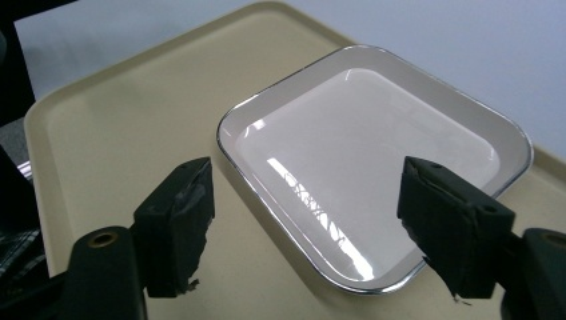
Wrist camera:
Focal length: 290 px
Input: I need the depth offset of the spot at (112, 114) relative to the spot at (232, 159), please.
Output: 0.044 meters farther.
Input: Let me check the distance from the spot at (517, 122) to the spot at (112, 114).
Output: Close to 0.317 meters.
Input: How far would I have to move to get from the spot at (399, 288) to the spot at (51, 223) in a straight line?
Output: They're about 0.209 meters apart.
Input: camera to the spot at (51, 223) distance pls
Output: The spot at (51, 223) sits about 0.180 meters away.
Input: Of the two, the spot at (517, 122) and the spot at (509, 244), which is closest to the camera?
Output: The spot at (509, 244) is closer.
